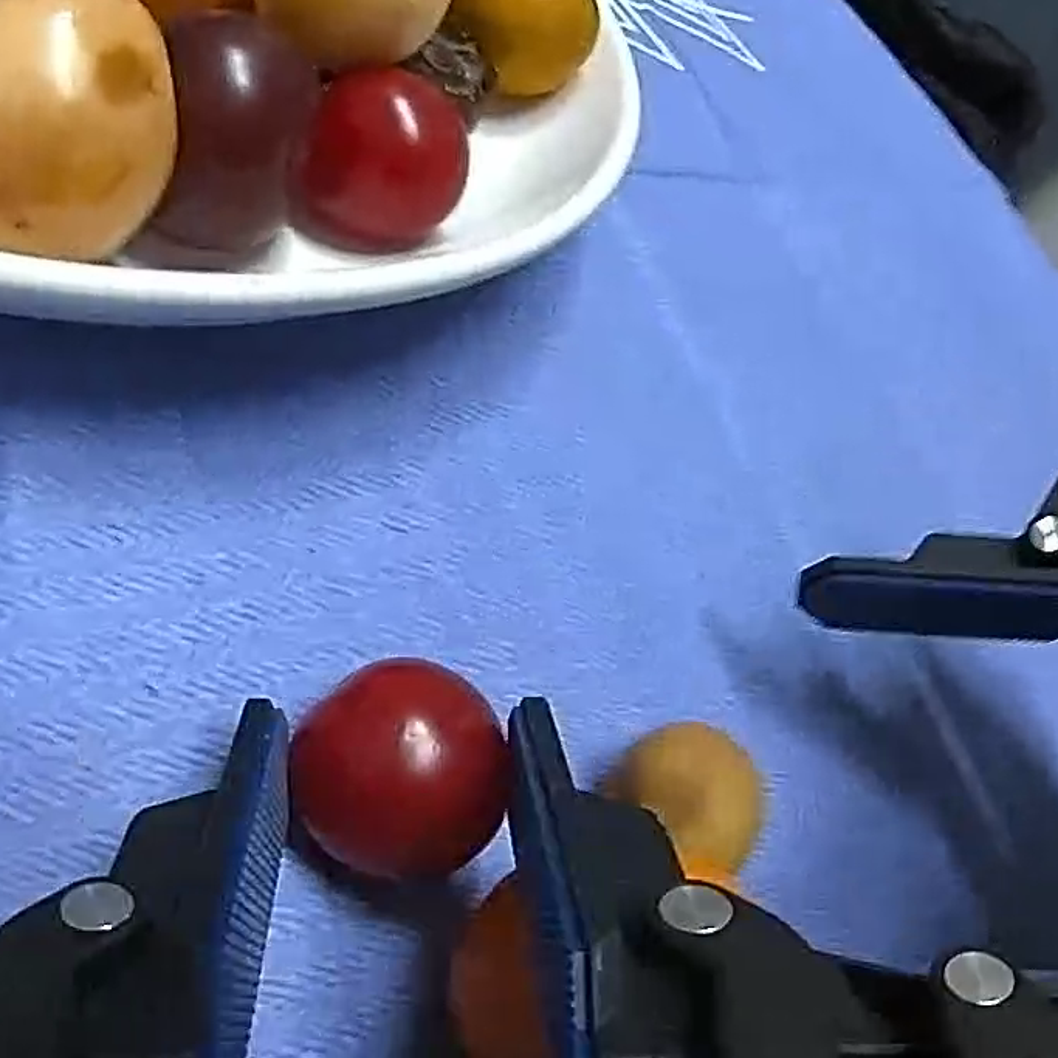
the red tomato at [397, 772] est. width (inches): 1.1
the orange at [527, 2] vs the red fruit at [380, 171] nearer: red fruit
